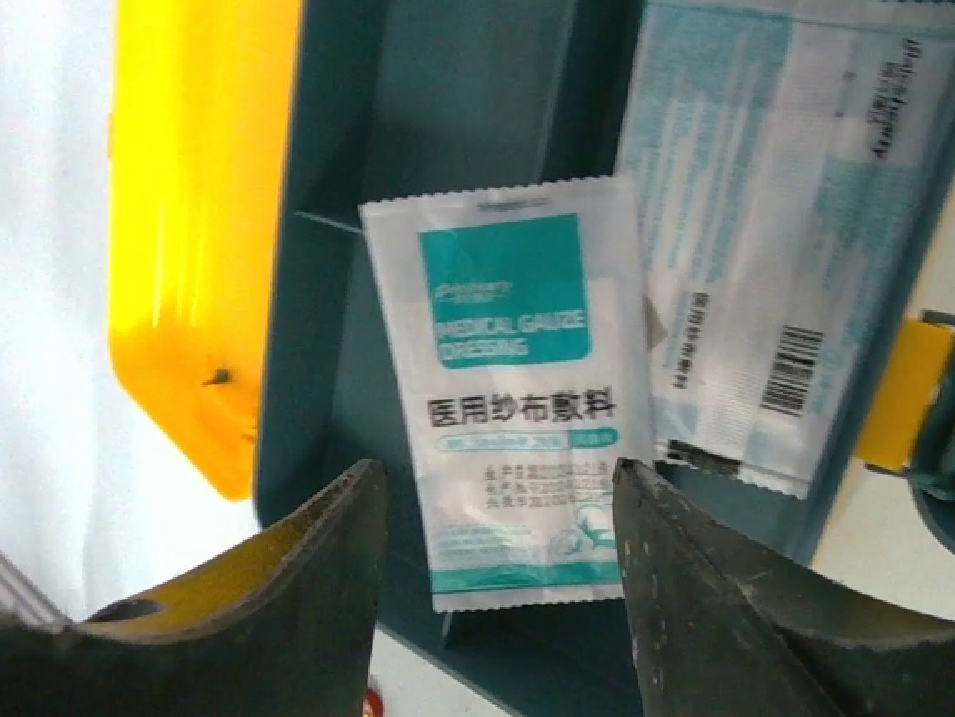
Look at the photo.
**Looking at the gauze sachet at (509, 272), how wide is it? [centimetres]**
5.8

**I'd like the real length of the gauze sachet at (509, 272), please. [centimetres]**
10.1

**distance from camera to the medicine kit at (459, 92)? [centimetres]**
18.8

